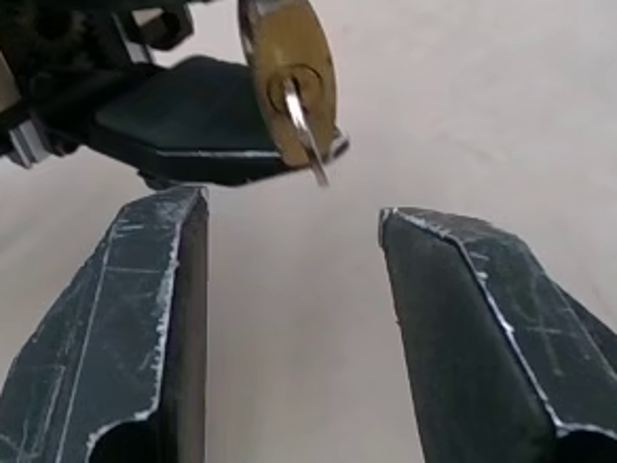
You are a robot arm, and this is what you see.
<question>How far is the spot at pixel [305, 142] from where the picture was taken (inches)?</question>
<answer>5.2 inches.</answer>
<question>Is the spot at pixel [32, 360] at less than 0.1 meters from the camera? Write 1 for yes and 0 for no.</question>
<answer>1</answer>
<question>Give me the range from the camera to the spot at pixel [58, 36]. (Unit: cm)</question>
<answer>16.4 centimeters.</answer>
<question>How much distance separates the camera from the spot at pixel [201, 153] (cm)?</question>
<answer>14.4 centimeters.</answer>
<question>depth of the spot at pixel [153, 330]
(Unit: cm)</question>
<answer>6.9 centimeters.</answer>
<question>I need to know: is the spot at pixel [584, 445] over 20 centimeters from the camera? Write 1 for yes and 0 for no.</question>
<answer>0</answer>
